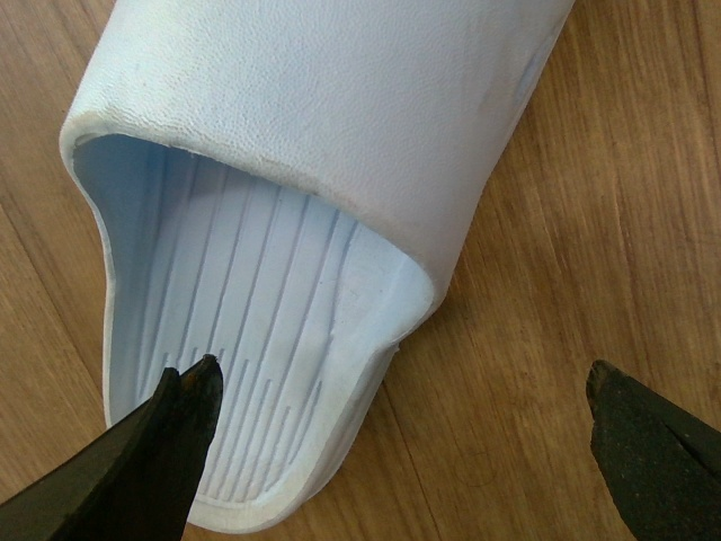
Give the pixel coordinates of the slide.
(338, 103)

